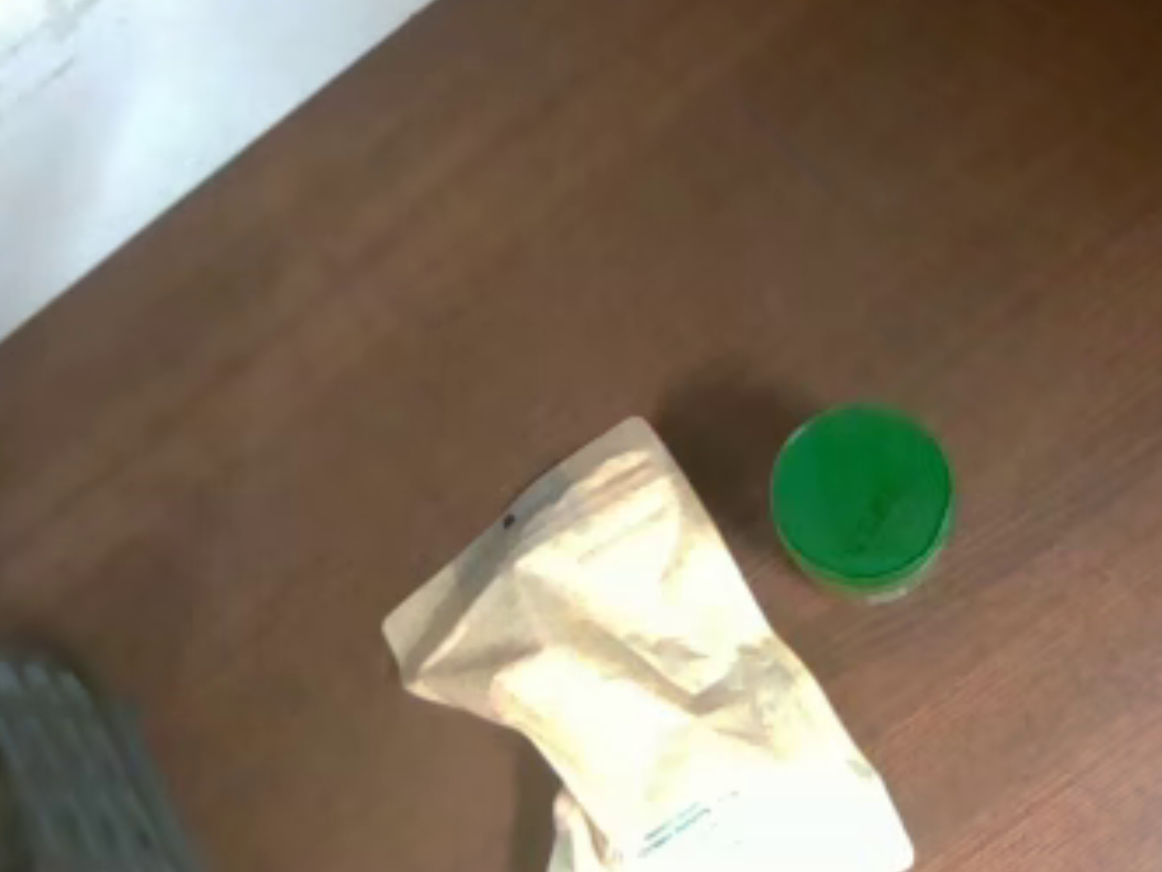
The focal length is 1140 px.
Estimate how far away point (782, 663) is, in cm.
47.2
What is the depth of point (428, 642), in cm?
50.4
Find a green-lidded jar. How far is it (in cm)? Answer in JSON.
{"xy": [862, 471], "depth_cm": 41.6}
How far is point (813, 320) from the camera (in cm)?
52.4
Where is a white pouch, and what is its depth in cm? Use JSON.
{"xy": [582, 628], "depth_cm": 47.1}
